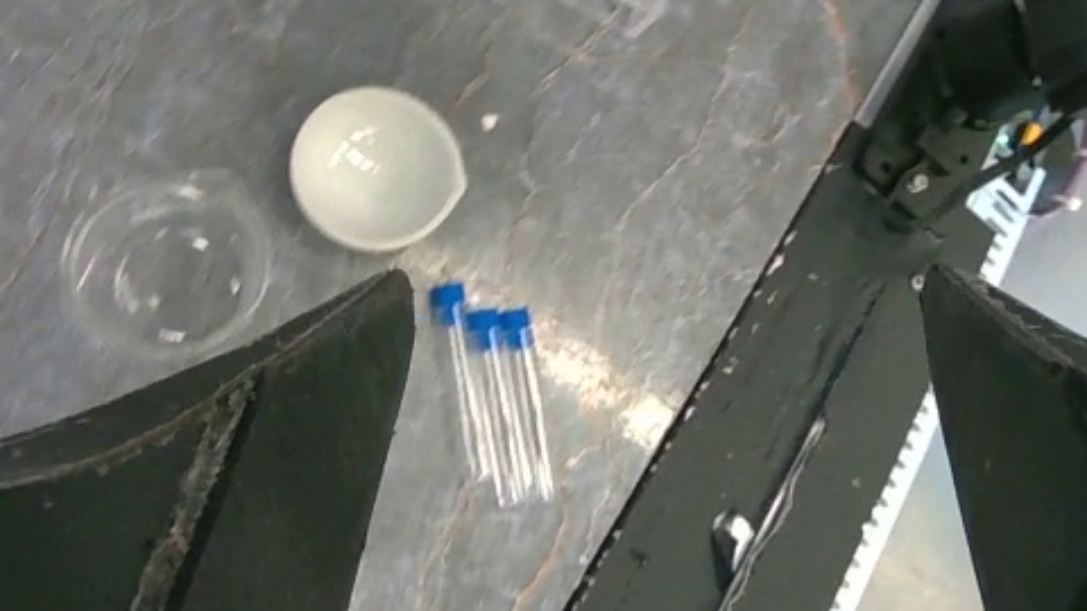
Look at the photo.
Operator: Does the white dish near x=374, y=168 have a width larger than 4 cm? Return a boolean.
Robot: True
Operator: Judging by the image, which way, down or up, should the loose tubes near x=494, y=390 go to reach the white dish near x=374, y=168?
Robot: up
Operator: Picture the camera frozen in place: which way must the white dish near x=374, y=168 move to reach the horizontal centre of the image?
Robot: right
